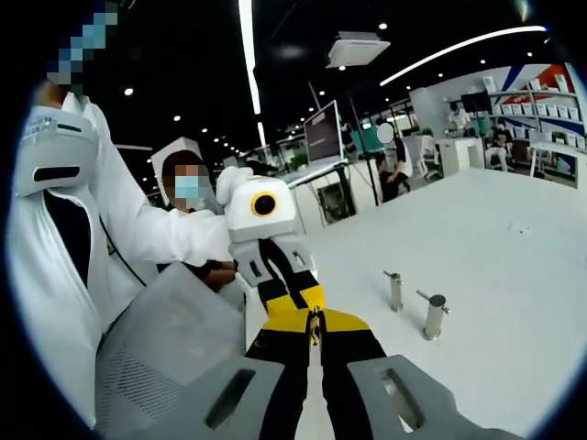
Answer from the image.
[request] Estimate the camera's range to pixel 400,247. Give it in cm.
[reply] 38.9cm
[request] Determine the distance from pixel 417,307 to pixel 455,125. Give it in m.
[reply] 4.977m
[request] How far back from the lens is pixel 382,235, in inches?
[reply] 18.3in
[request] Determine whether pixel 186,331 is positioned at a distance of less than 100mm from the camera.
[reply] no
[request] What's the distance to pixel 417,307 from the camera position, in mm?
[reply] 230mm
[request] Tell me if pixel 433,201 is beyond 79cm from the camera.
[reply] no
